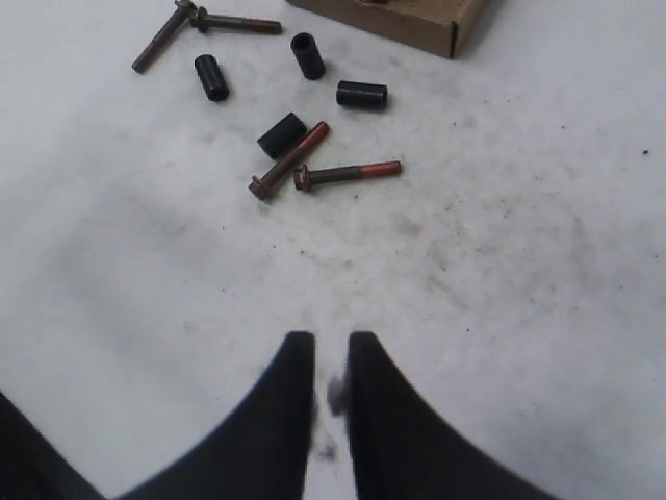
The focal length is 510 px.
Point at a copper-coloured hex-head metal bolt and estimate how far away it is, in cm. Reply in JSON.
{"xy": [262, 188], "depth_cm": 35.4}
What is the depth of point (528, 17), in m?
0.369
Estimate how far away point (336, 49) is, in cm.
39.4
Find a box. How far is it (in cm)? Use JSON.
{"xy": [435, 26], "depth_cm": 34.2}
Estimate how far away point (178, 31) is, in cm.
43.0
